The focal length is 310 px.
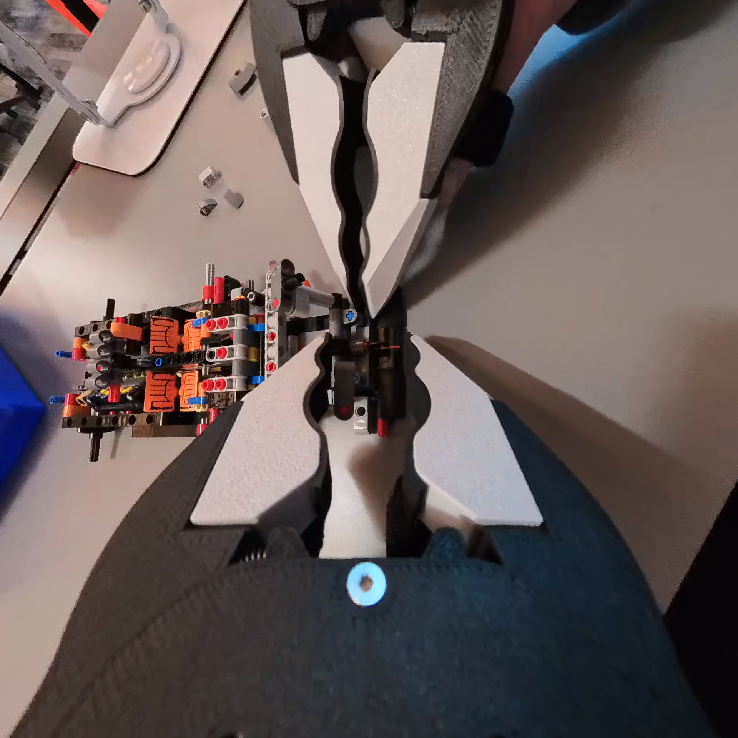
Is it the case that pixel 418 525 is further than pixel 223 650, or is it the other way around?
pixel 418 525

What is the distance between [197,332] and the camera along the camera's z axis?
187 mm

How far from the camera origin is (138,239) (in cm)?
27.6

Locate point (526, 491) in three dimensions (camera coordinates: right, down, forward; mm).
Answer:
(34, 27, 67)

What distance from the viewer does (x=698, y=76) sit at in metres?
0.14

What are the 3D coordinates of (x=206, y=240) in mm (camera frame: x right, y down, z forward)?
(-128, -101, 244)

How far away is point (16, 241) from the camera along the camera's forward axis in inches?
14.22

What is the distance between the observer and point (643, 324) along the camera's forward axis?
5.18 inches

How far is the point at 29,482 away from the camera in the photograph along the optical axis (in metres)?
0.25

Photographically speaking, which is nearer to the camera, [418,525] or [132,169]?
[418,525]

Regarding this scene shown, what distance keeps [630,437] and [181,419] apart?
0.23m

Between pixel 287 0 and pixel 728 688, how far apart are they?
268mm

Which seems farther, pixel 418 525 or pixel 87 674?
pixel 418 525

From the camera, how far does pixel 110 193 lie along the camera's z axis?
311 millimetres

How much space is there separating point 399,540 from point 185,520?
11.1 cm

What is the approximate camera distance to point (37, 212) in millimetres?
358

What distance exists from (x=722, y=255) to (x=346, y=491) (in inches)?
7.67

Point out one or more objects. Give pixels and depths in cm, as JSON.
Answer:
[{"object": "lego model", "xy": [180, 359], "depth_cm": 18.0}, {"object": "blue bin", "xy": [16, 403], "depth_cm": 24.5}, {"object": "black end bar", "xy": [387, 379], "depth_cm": 15.5}, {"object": "stand", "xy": [132, 92], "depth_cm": 31.7}, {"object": "pale table", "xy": [559, 239], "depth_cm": 15.1}]
